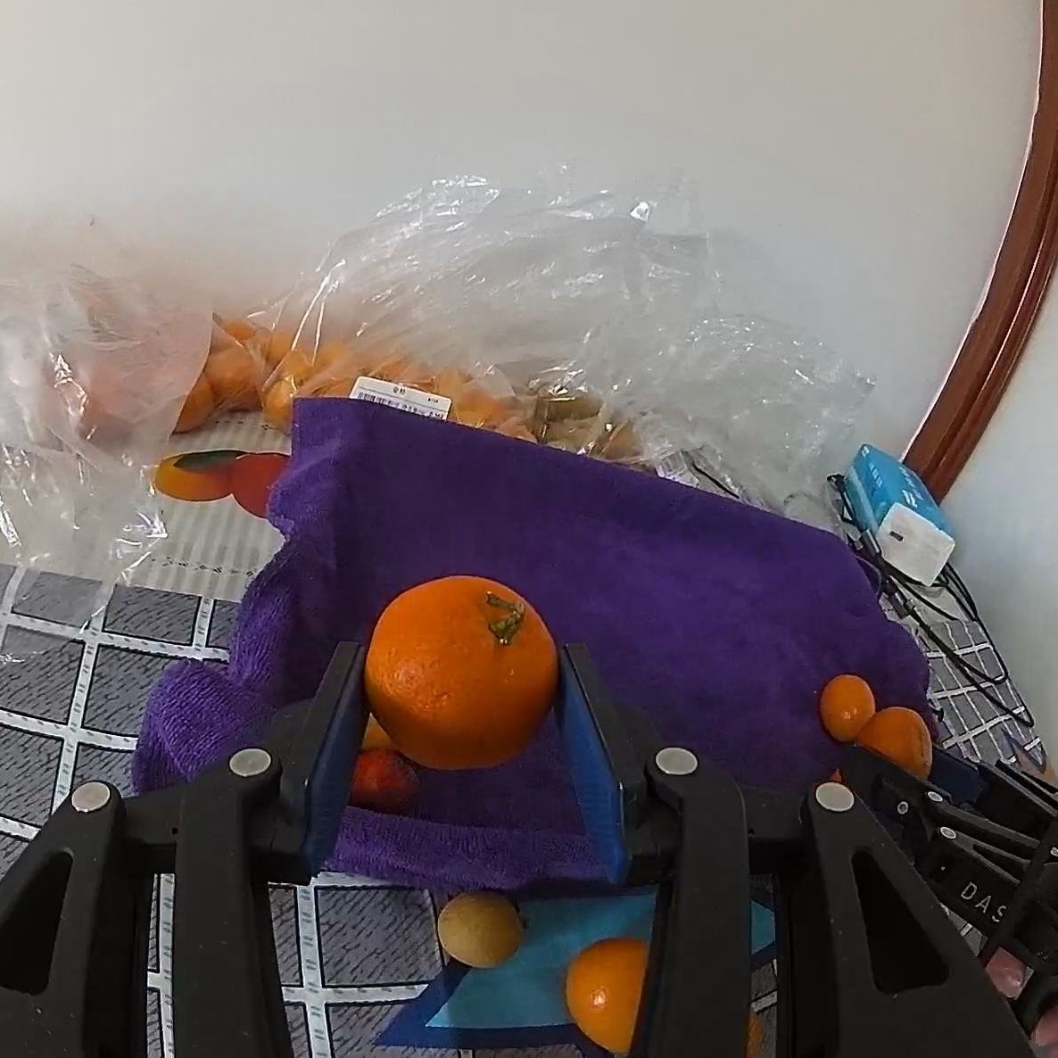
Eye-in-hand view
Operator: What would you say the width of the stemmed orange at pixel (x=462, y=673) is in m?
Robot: around 0.038 meters
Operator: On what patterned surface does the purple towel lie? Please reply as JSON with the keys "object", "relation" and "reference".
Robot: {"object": "purple towel", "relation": "on", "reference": "checked cloth"}
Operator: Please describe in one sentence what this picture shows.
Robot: A black gripper with blue pads holds an orange fruit above a purple towel on a checked cloth, with more fruit scattered nearby and fruit in clear plastic bags against a pale wall.
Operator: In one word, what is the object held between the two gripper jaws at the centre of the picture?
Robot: Orange
